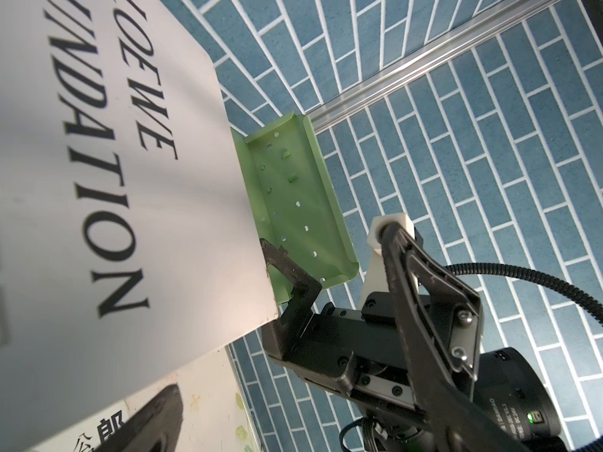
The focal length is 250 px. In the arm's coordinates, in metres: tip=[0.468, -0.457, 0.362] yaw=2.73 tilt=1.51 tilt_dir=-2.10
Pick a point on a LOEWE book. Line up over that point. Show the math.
LOEWE book: at (89, 176)
Going straight down, the gripper lands at: (231, 414)
Gap right in the picture ≈ -0.090 m
Gap up in the picture ≈ 0.029 m
Picture right, in the arm's axes = (cos(yaw), sin(yaw)) = (cos(2.73), sin(2.73)) = (-0.916, 0.400)
Picture up, in the arm's axes = (-sin(yaw), cos(yaw)) = (-0.400, -0.916)
Move = gap right * picture right + gap up * picture up = -0.090 * (-0.916, 0.400) + 0.029 * (-0.400, -0.916) = (0.071, -0.063) m
Target = tip + move = (0.468, -0.457) + (0.071, -0.063) = (0.539, -0.520) m
Distance to move = sqrt(0.071^2 + (-0.063)^2) = 0.095 m
Already lined up (within 0.02 m)? 0.095 >= 0.02, so no
